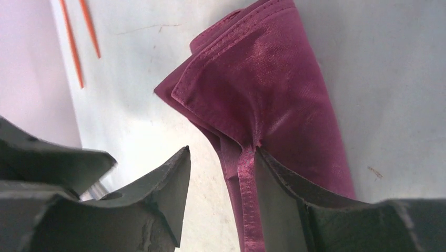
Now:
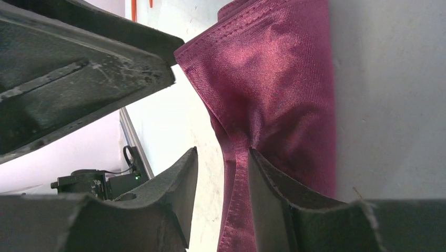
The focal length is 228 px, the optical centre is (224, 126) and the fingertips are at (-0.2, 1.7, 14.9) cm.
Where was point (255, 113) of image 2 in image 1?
[255, 117]
